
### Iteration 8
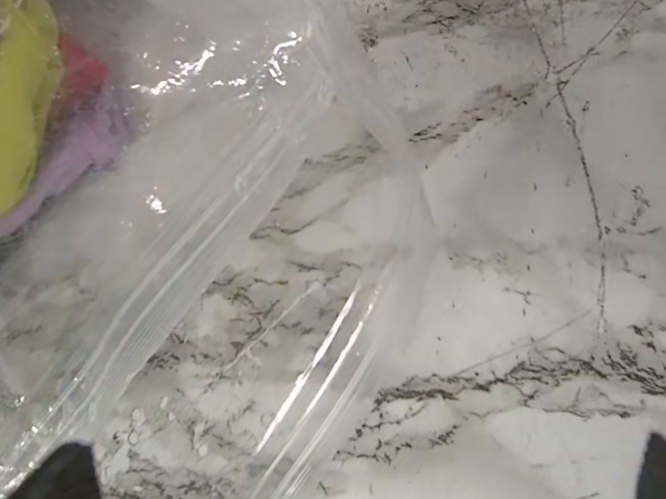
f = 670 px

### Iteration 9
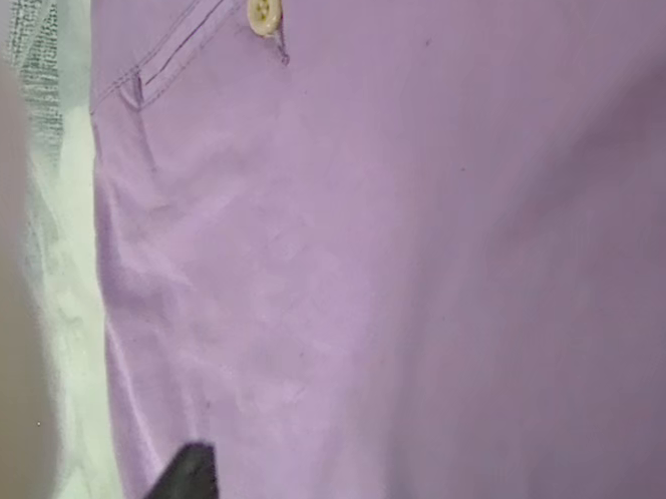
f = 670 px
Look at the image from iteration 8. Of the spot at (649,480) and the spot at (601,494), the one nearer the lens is the spot at (649,480).
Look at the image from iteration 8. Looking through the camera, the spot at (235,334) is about 29.7 centimetres away.
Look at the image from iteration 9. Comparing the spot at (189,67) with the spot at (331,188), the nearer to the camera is the spot at (331,188).
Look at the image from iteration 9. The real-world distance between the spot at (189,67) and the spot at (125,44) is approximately 4.6 centimetres.
